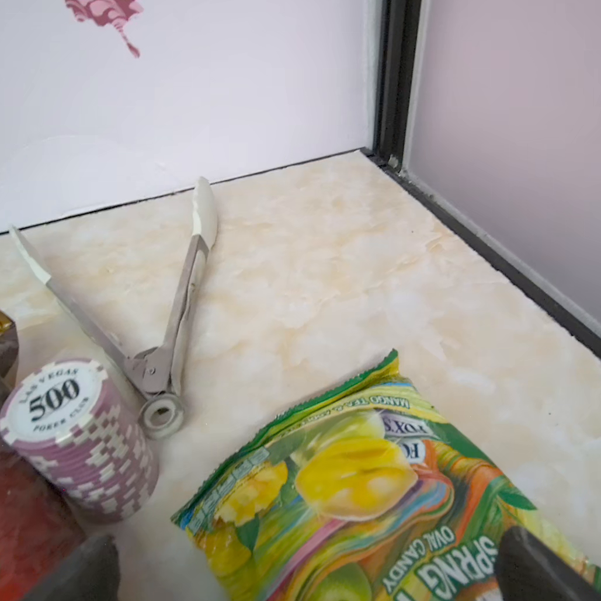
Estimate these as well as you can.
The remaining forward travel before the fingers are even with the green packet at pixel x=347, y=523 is 3.2 cm.
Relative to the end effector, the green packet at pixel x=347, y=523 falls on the right.
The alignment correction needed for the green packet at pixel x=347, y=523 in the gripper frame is 1.6 cm to the right and 3.2 cm down.
